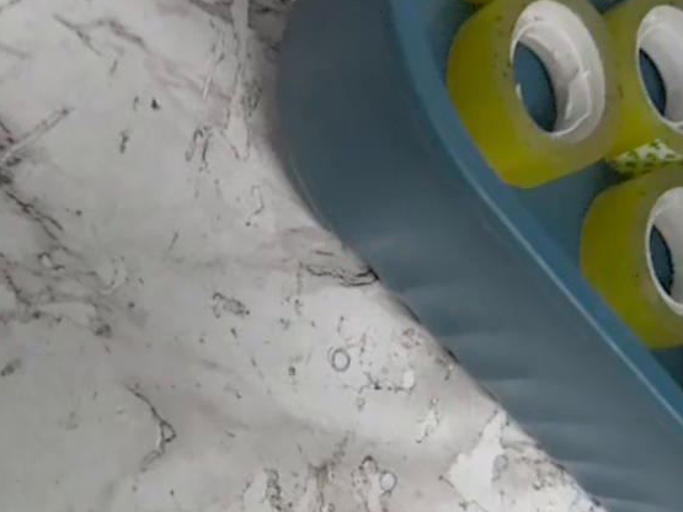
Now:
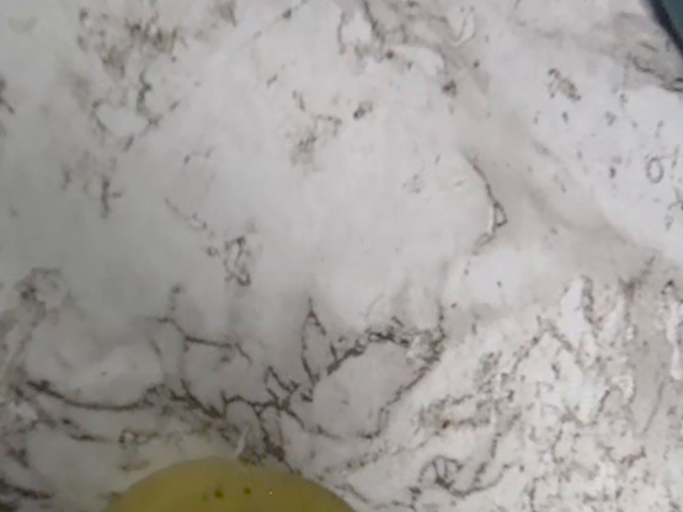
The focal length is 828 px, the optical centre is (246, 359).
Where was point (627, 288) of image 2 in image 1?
[318, 471]
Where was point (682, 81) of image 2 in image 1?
[363, 277]
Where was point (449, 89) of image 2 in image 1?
[103, 332]
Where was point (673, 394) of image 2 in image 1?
out of view
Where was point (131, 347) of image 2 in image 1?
out of view
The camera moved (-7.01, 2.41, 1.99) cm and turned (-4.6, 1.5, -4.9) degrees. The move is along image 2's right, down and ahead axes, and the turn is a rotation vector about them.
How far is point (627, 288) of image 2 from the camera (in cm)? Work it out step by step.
Same point in image 1: (318, 471)
Lens distortion: small, but non-square pixels can throw off triangulation
Depth by eye ~ 17.4 cm
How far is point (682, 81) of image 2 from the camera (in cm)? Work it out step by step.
Same point in image 1: (363, 277)
Lens distortion: small, but non-square pixels can throw off triangulation
Depth by eye ~ 18.1 cm
